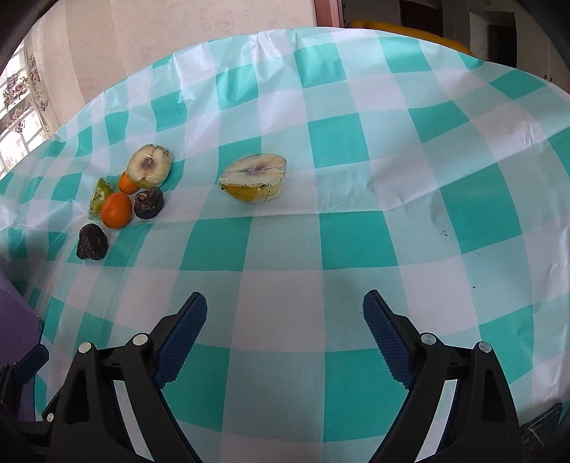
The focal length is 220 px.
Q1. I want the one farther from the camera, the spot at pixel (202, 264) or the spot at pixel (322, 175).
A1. Farther: the spot at pixel (322, 175)

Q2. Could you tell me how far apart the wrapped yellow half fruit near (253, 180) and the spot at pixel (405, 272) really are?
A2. It comes to 13.9 cm.

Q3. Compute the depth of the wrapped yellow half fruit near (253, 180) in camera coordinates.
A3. About 17.7 cm.

